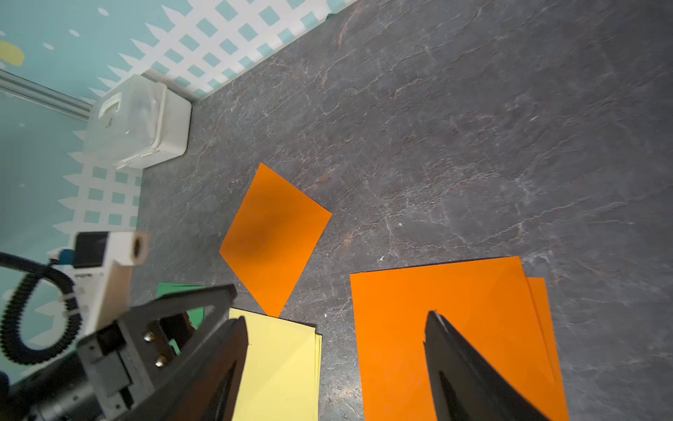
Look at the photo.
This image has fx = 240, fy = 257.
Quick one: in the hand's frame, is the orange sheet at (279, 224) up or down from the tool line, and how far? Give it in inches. Down: 4.8 in.
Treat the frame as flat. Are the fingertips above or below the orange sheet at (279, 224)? Below.
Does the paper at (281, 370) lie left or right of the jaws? Left.
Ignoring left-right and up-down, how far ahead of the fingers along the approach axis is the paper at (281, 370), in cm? 15.0 cm.
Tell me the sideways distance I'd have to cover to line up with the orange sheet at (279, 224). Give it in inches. Left: 3.6 in.
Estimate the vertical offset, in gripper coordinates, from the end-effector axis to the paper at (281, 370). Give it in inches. Down: 11.0 in.
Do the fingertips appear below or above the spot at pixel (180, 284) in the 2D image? Below.
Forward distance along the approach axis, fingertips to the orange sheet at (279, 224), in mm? 286 mm.
